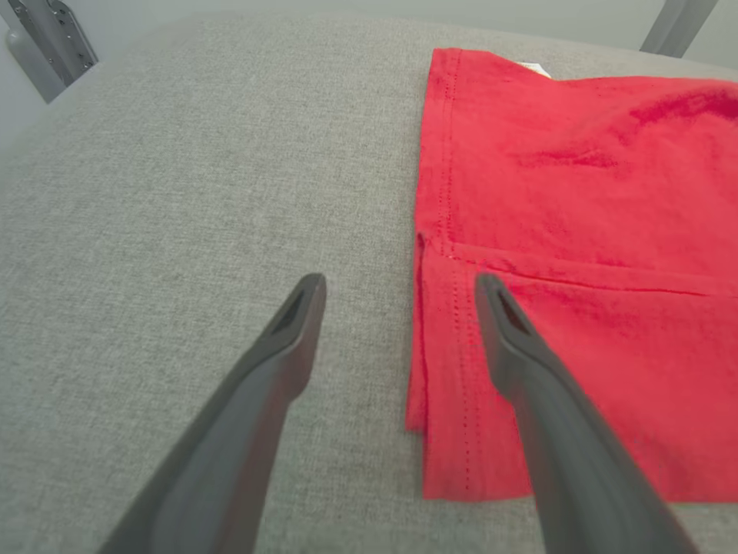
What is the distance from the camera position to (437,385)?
12.9 centimetres

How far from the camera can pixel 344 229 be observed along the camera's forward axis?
0.174 metres

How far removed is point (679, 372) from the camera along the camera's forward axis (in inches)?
5.24

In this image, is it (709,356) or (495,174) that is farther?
(495,174)

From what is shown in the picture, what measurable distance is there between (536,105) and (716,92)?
0.109 meters

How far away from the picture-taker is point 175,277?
163mm

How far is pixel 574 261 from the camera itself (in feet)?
0.510

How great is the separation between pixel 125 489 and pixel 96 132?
0.203 metres

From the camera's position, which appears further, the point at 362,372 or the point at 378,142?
the point at 378,142

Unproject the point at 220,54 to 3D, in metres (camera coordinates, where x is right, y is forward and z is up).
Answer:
(-0.109, 0.270, 0.163)

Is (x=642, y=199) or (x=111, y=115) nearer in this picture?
(x=642, y=199)

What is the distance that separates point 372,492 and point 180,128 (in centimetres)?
21.5

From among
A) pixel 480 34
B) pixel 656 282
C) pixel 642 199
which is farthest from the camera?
pixel 480 34

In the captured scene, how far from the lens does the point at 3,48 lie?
1.713 ft

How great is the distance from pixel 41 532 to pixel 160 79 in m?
0.257

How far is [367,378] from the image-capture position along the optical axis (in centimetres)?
13.9

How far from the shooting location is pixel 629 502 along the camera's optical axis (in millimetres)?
53

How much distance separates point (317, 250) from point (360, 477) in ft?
0.300

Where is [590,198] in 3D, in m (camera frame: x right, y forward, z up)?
(0.110, 0.179, 0.039)

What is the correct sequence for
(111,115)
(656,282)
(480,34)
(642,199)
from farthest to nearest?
1. (480,34)
2. (111,115)
3. (642,199)
4. (656,282)

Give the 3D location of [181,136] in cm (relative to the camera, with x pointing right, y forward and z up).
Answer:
(-10.7, 21.4, 8.0)

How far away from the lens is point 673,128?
0.671 ft

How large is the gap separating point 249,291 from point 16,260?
11.4cm
